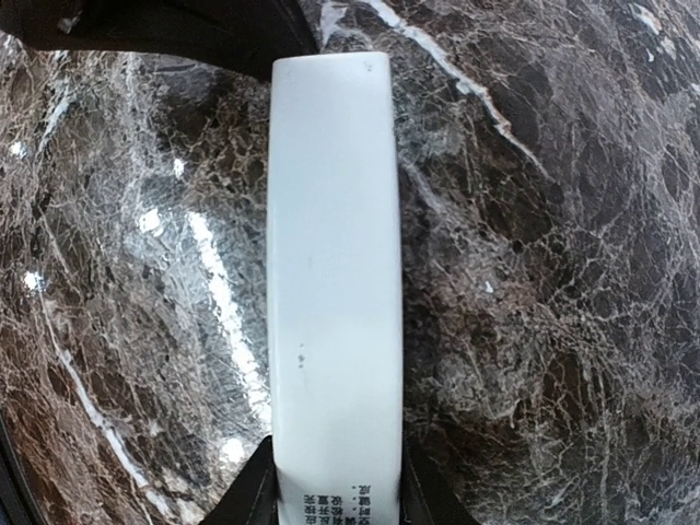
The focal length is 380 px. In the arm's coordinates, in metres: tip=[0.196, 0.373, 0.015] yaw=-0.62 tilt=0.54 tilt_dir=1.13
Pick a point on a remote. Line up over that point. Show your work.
Remote: at (334, 218)
Where the gripper would land: (341, 453)
Offset right in the picture: about 0.001 m
Offset up in the picture: about 0.059 m
Picture right, in the arm's axes = (cos(yaw), sin(yaw)) = (cos(-0.62), sin(-0.62)) = (0.814, -0.581)
Picture up, in the arm's axes = (-sin(yaw), cos(yaw)) = (0.581, 0.814)
Move = offset right * picture right + offset up * picture up = 0.001 * (0.814, -0.581) + 0.059 * (0.581, 0.814) = (0.035, 0.047) m
New position = tip + move = (0.196, 0.373) + (0.035, 0.047) = (0.231, 0.420) m
Distance to move = sqrt(0.035^2 + 0.047^2) = 0.059 m
Lined up before the move (within 0.02 m)? 0.059 >= 0.02, so no
